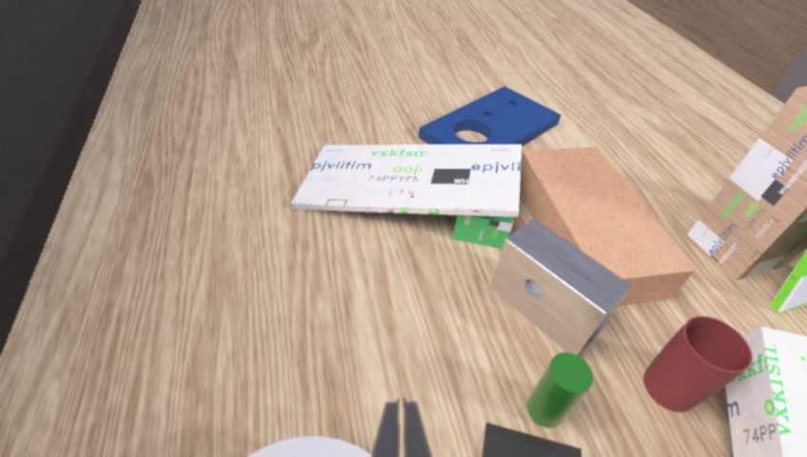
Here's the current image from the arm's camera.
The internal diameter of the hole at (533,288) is 0.016 meters.
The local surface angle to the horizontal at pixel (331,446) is 0 degrees.
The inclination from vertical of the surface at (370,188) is 78 degrees.
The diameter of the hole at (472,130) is 0.042 meters.
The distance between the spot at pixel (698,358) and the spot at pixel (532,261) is 0.110 meters.
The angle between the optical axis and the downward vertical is 44 degrees.
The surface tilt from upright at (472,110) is 90 degrees.
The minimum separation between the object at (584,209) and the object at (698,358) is 0.049 meters.
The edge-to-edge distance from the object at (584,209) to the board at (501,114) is 0.030 meters.
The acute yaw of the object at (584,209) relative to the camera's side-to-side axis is 80 degrees.
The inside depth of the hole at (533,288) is 0.005 meters.
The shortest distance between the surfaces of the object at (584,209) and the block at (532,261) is 0.006 meters.
